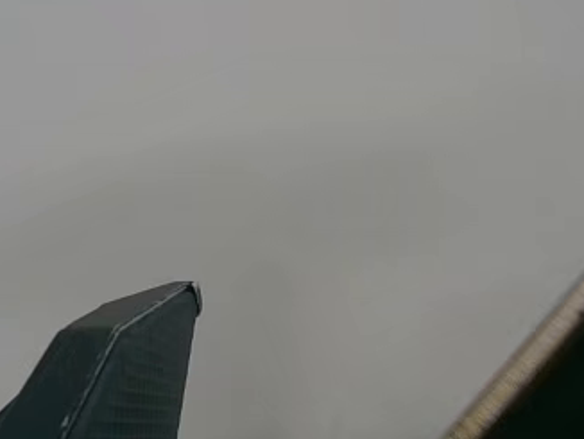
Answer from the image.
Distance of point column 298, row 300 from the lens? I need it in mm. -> 135
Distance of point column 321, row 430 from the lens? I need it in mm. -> 125
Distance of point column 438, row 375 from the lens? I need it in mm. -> 126
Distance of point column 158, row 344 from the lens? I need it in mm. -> 85
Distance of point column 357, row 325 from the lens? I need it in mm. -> 132
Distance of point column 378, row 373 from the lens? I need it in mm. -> 128
